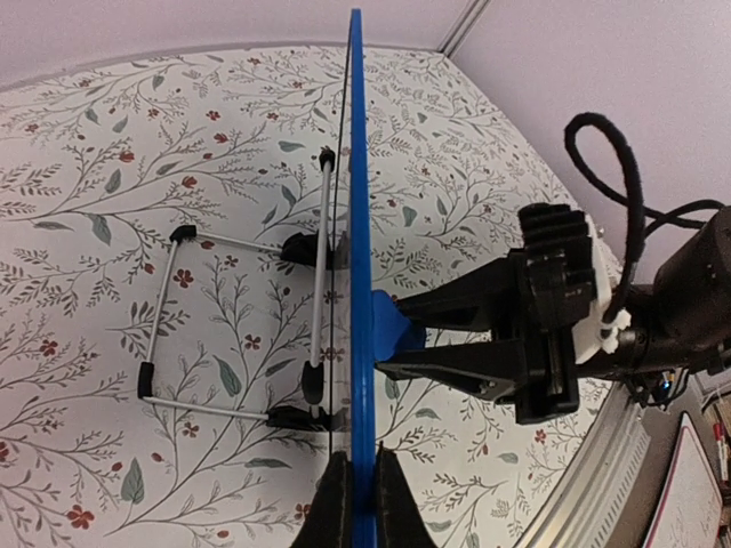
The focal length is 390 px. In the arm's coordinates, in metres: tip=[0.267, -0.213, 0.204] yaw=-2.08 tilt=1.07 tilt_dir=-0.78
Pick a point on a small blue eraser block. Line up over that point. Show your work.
Small blue eraser block: pixel (396, 336)
Going straight down, the gripper lands at: (245, 474)
Offset right in the picture ≈ 0.054 m
Offset up in the picture ≈ 0.074 m
Picture right, in the arm's axes = (cos(yaw), sin(yaw)) = (cos(-2.08), sin(-2.08)) = (-0.487, -0.873)
Picture up, in the arm's axes = (-sin(yaw), cos(yaw)) = (0.873, -0.487)
Move = offset right * picture right + offset up * picture up = 0.054 * (-0.487, -0.873) + 0.074 * (0.873, -0.487) = (0.038, -0.083) m
New position = tip + move = (0.267, -0.213) + (0.038, -0.083) = (0.305, -0.296) m
Distance to move = sqrt(0.038^2 + (-0.083)^2) = 0.091 m
Lined up before the move (within 0.02 m)? 0.091 >= 0.02, so no
